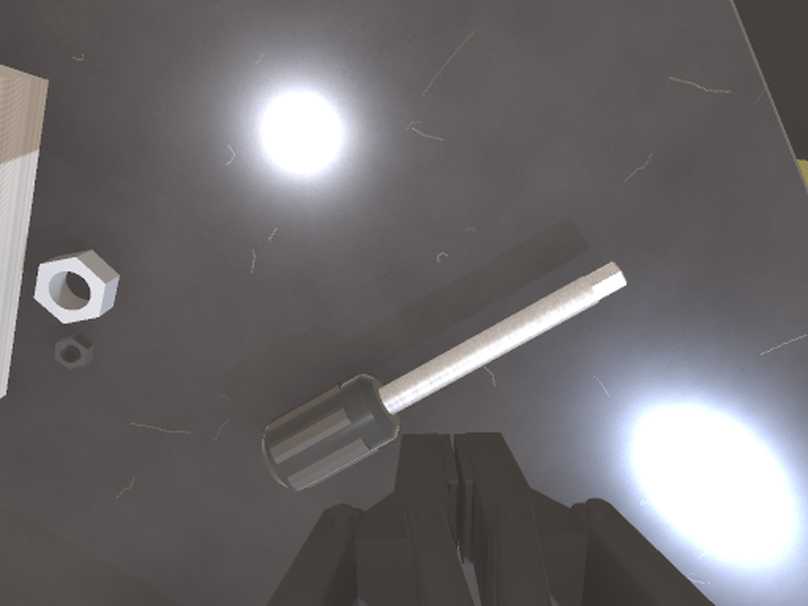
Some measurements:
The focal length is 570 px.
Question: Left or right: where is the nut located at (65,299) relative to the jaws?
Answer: Left

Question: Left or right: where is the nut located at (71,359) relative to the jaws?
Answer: Left

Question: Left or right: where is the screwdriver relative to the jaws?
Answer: Left

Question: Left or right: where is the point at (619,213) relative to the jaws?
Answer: Right

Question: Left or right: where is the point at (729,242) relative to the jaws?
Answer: Right

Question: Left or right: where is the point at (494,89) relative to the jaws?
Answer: Right

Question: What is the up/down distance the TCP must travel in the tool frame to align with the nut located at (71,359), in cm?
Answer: Up by 0.6 centimeters

